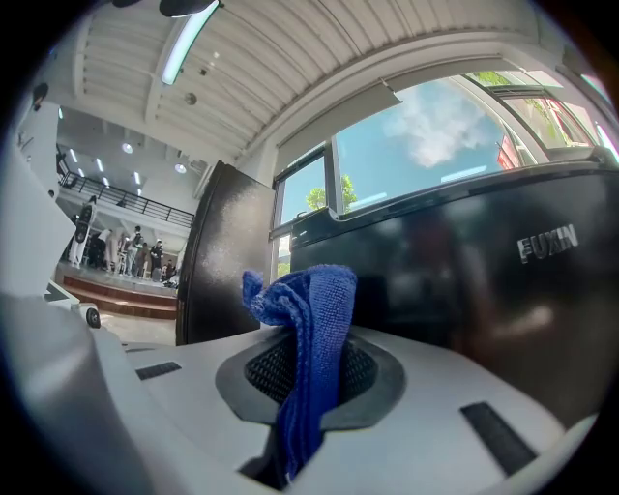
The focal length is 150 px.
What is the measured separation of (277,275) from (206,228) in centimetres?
111.3

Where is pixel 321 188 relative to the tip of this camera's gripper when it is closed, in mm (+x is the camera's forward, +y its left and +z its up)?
(1263, -87, 655)

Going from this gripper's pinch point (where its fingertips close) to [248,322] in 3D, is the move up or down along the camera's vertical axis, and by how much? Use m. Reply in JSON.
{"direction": "down", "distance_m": 0.327}

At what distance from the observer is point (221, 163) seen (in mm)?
663

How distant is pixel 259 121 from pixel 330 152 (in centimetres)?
160.1

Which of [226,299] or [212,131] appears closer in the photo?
[226,299]

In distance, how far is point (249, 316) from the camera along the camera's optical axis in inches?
26.74

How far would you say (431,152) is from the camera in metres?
0.776

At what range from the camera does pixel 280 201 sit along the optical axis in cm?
179.8

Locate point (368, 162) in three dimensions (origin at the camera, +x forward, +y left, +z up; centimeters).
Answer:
(107.9, -46.7, 72.6)

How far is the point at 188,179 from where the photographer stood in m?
5.430

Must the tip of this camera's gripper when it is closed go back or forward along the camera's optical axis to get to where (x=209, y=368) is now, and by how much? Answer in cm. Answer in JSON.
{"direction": "back", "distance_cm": 5.8}

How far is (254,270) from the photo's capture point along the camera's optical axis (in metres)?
0.756

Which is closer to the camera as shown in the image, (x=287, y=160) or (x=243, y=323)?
(x=243, y=323)

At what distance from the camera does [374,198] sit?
3.271ft

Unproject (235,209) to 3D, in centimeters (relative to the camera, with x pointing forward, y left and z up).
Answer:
(71.3, 41.8, 21.4)

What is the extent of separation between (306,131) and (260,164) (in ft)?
2.555

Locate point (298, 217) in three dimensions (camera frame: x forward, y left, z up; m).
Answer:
(1.472, 0.155, 0.330)

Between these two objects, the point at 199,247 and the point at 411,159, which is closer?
the point at 199,247

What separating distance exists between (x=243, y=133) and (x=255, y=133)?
0.757ft

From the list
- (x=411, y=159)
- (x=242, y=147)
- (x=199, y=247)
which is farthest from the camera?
(x=242, y=147)

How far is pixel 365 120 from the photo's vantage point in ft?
3.869

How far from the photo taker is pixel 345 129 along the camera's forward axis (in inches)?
51.03

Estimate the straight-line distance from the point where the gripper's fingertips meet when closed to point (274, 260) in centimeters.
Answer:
163.9

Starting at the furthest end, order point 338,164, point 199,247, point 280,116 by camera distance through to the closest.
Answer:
point 280,116
point 338,164
point 199,247

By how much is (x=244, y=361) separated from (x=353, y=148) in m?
1.593

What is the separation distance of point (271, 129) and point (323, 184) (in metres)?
1.509
